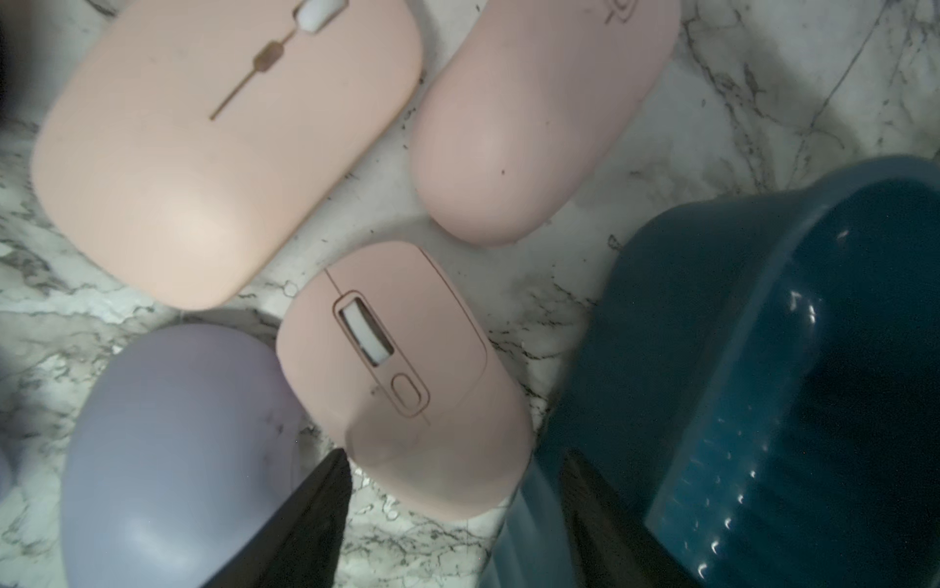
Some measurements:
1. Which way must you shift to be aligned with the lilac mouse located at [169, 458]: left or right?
Confirmed: left.
